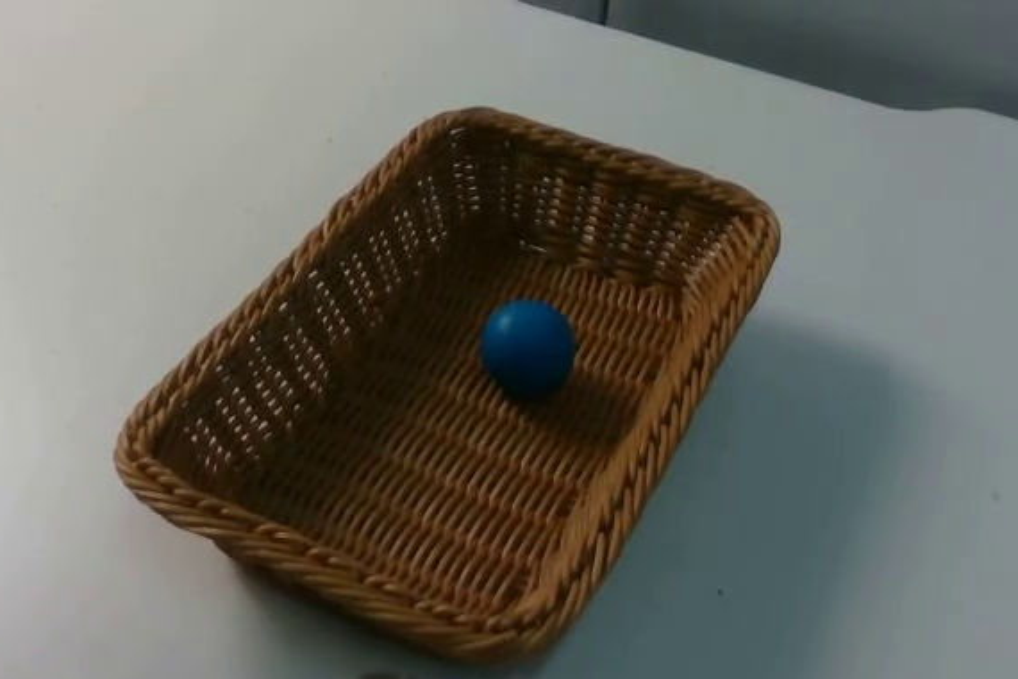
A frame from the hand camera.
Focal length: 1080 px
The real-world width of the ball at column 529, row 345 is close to 46mm.
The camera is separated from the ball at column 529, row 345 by 506mm.
